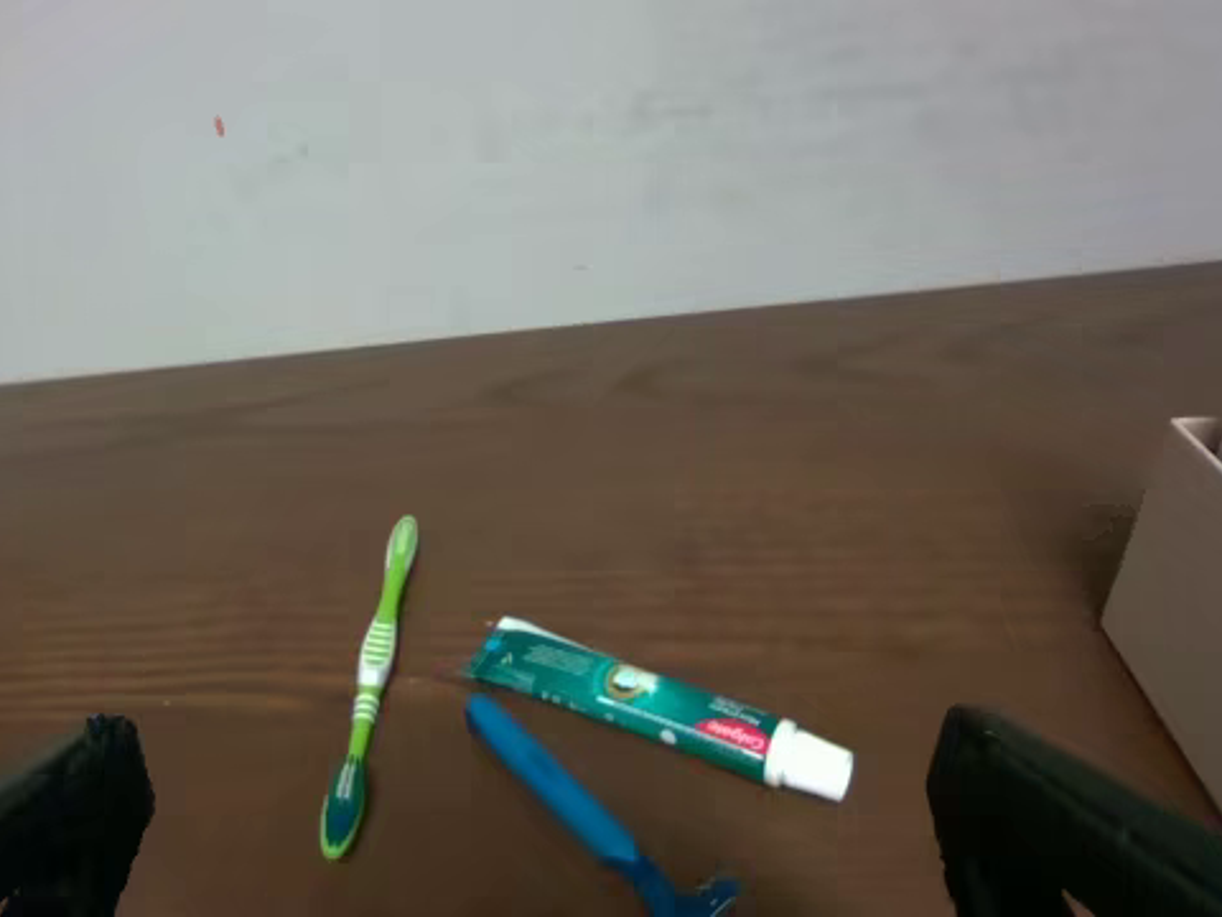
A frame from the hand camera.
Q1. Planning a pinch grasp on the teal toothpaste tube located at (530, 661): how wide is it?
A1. 2.1 cm

